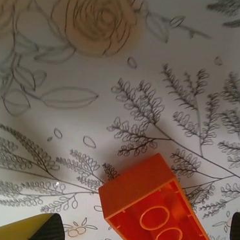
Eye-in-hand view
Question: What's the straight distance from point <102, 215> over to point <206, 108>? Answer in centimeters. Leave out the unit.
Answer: 7.2

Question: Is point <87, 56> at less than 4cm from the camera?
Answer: No

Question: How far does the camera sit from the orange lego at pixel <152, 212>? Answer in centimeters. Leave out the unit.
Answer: 10.3

